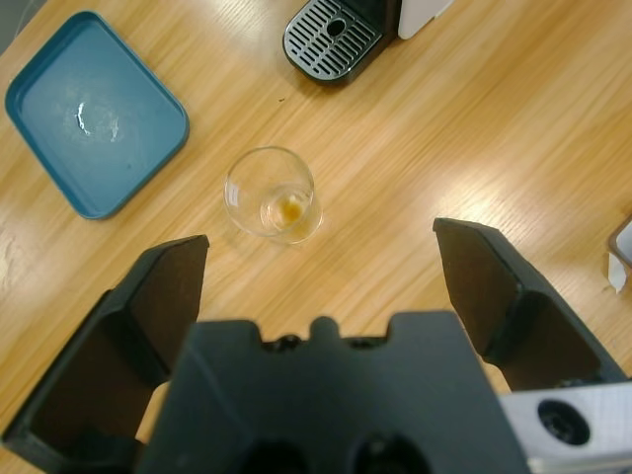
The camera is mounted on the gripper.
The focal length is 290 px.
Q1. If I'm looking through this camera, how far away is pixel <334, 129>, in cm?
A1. Roughly 30.7 centimeters.

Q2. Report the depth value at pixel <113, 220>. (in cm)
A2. Depth: 33.5 centimeters.

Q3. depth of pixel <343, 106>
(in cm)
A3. Looks like 30.7 centimeters.

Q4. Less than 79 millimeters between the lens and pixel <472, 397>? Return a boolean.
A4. true

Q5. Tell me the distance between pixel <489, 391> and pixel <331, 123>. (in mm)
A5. About 308 millimeters apart.

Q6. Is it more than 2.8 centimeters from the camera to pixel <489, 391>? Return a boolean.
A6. true

